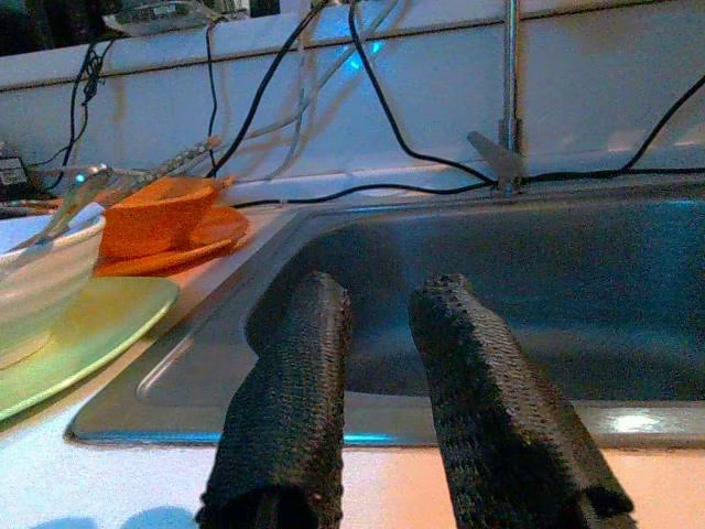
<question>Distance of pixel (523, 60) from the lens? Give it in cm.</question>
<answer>about 49.5 centimeters</answer>
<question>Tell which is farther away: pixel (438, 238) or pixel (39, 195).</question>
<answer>pixel (39, 195)</answer>
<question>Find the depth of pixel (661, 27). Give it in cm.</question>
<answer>about 46.5 centimeters</answer>
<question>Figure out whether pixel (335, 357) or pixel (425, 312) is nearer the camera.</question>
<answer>pixel (335, 357)</answer>
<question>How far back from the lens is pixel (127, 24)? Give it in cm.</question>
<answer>about 51.4 centimeters</answer>
